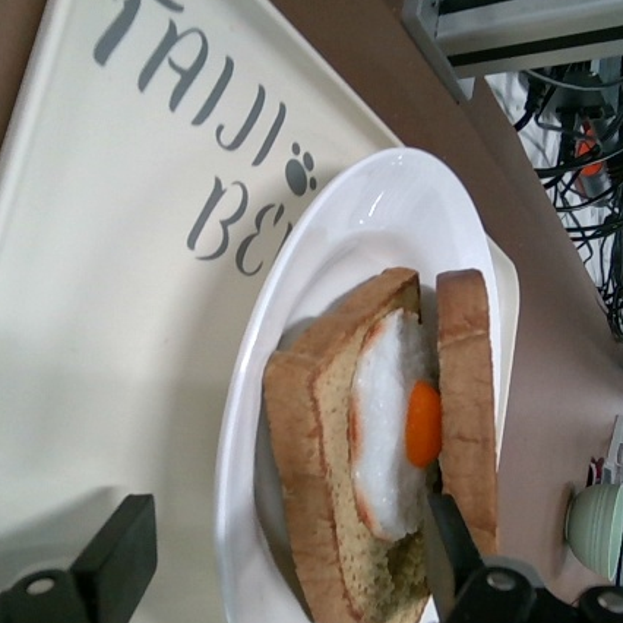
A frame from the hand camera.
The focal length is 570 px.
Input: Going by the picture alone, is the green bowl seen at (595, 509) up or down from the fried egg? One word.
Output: Down.
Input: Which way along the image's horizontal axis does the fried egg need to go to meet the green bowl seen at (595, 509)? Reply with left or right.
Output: Right.
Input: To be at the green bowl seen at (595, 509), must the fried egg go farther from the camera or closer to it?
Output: Farther.
